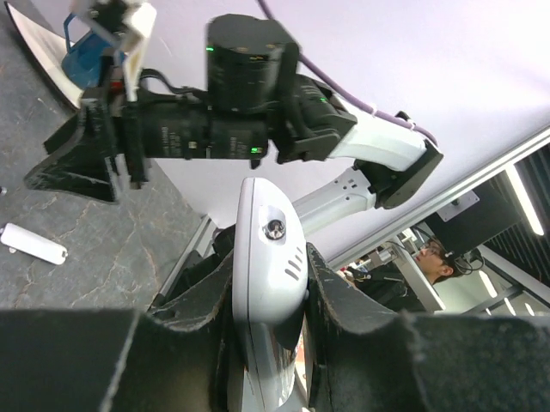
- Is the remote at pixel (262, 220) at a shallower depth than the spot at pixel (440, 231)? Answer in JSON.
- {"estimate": true}
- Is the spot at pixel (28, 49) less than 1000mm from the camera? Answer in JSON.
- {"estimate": true}
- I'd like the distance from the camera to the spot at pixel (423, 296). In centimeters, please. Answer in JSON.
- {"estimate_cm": 106.9}
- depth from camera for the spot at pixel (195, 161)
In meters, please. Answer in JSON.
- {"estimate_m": 0.795}
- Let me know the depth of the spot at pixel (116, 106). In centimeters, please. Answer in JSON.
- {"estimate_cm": 24.5}
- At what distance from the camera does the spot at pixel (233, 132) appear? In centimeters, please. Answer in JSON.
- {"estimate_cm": 29.3}
